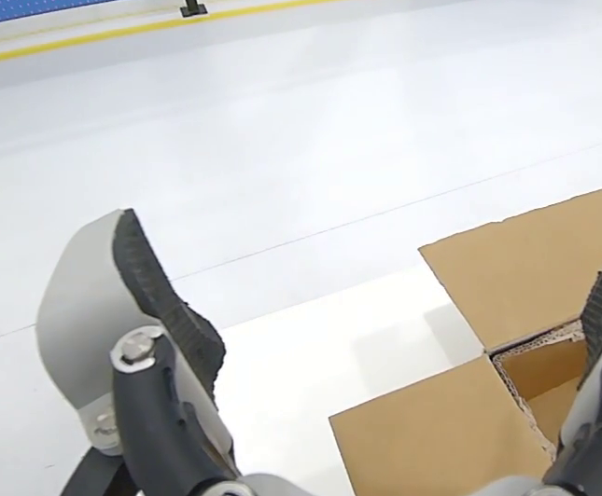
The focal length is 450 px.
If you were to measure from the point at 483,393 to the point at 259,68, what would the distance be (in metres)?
2.079

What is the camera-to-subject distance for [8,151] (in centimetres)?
186.6

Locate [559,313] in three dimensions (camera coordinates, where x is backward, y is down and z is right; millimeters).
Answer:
(-313, 51, 195)

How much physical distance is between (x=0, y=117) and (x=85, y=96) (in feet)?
1.110

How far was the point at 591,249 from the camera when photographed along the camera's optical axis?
34.9cm

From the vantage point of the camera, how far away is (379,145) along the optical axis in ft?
5.533

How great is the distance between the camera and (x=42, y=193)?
5.564 ft

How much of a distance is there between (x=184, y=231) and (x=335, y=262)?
504 mm

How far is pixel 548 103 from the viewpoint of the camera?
5.835 feet

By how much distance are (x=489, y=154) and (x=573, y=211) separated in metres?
1.352

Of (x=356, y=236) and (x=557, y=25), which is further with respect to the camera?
(x=557, y=25)

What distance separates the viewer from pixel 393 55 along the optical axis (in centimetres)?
210.4

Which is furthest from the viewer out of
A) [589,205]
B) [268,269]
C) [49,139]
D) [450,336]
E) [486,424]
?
[49,139]

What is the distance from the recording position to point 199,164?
5.611ft

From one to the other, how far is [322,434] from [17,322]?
1225mm

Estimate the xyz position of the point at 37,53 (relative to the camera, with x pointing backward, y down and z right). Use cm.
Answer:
(-237.3, -97.4, -131.2)

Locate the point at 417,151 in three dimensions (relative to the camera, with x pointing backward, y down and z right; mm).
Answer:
(-1648, -369, 442)

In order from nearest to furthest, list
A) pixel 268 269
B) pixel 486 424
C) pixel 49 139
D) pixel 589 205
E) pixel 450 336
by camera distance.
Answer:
pixel 486 424 < pixel 589 205 < pixel 450 336 < pixel 268 269 < pixel 49 139

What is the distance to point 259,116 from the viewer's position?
6.124ft

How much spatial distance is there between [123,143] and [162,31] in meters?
0.953

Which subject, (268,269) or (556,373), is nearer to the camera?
(556,373)

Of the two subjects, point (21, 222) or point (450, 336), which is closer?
point (450, 336)

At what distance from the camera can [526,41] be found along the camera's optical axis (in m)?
2.118
